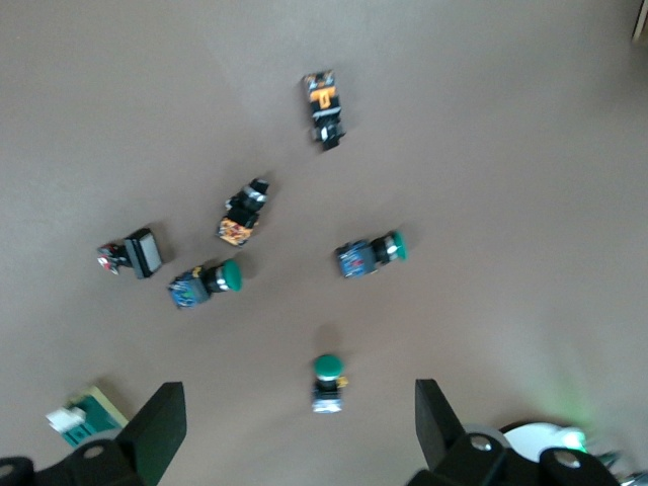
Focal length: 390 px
pixel of the green-capped button - (326, 375)
point (357, 443) depth (from camera) - 59.7 cm
point (216, 171) depth - 43.3 cm
